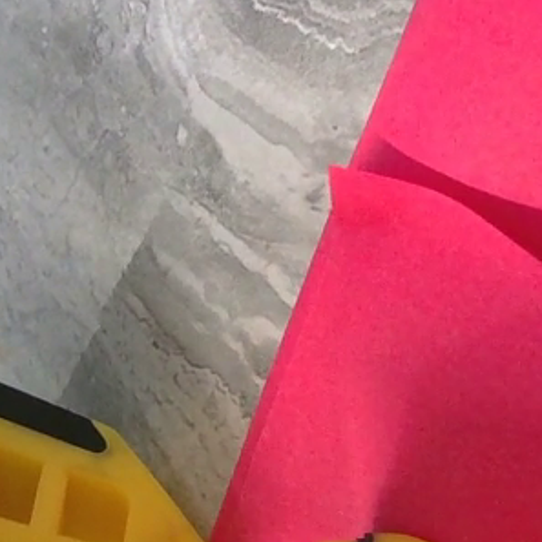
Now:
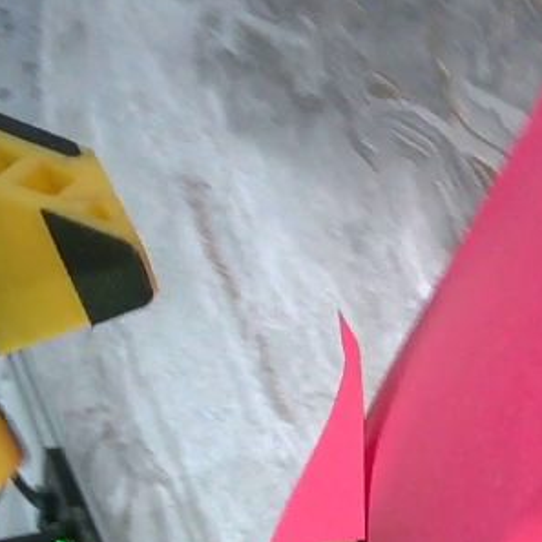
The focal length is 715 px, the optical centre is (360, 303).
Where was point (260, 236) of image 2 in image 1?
out of view
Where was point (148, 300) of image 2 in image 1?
out of view
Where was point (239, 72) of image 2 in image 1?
out of view
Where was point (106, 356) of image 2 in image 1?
out of view
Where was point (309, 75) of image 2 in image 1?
out of view
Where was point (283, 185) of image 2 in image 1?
out of view
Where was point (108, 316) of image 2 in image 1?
out of view
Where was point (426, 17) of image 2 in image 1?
out of view
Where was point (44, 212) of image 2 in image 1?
out of view
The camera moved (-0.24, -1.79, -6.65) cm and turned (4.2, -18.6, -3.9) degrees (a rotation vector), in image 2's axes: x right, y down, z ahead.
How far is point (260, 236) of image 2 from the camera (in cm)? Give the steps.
Same point in image 1: out of view, so can't triangulate
Depth ~ 24.6 cm
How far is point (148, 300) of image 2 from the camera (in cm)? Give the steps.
Same point in image 1: out of view, so can't triangulate
Depth ~ 14.8 cm
